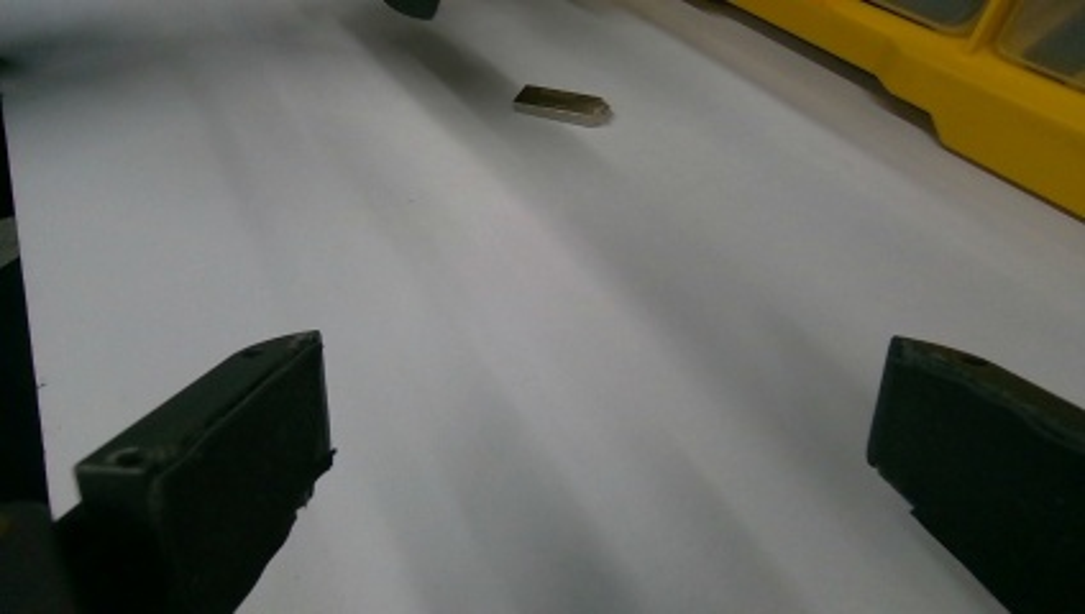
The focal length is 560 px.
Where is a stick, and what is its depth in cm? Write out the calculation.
Pixel: (559, 106)
Endpoints: (516, 99), (612, 115)
Apparent size = √((612 − 516)² + (115 − 99)²) = 97 px
Real size ≈ 3.9 cm
Distance from the camera = focal length × real size / apparent size = 560 × 3.9 / 97 = 22.5 cm
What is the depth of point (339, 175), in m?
0.211
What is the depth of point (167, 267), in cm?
19.2
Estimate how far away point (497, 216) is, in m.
0.191
